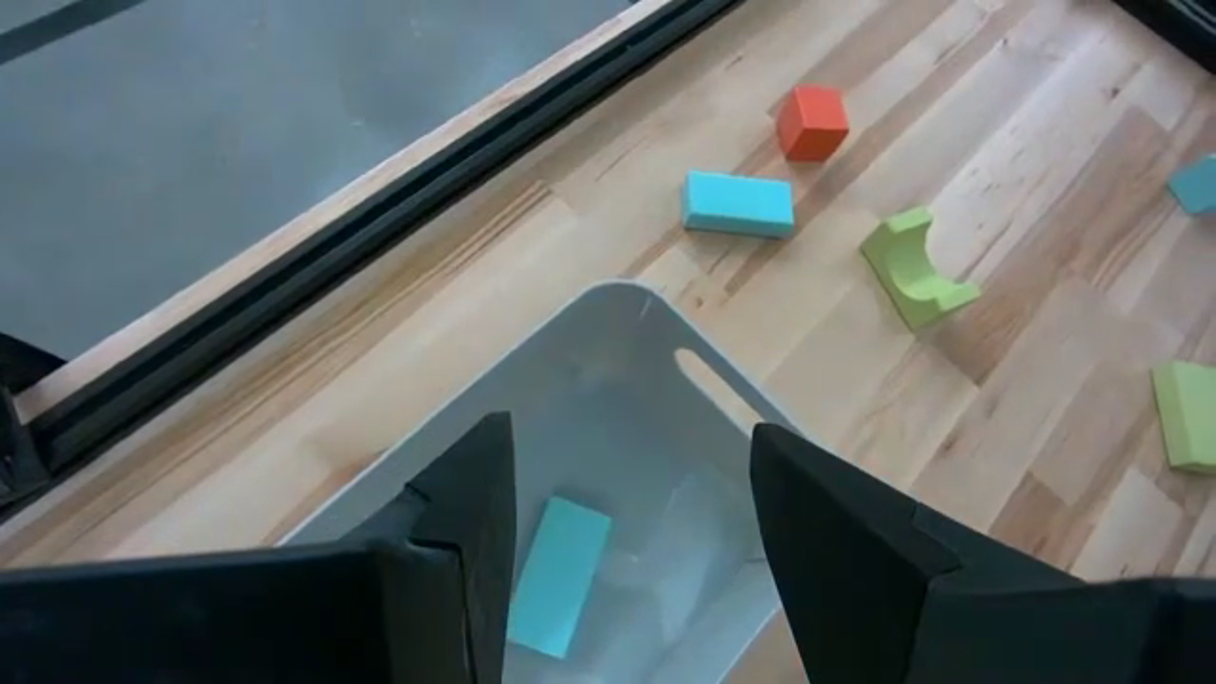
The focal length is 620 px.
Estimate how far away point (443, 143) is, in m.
0.336
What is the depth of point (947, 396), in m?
0.340
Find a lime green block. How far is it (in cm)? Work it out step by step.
Location: (926, 295)
Opposite edges: (887, 221), (946, 312)
Size in pixels = sqrt((946 - 887)^2 + (312 - 221)^2) = 108 px
Real size ≈ 5.9 cm
Distance = focal length * real size / size in pixels = 620 * 5.9 / 108 = 33.9 cm
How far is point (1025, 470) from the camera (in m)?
0.331
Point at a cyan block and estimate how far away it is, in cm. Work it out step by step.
Location: (741, 206)
Opposite edges: (685, 199), (793, 211)
Size in pixels = sqrt((793 - 685)^2 + (211 - 199)^2) = 109 px
Real size ≈ 6.3 cm
Distance = focal length * real size / size in pixels = 620 * 6.3 / 109 = 35.8 cm
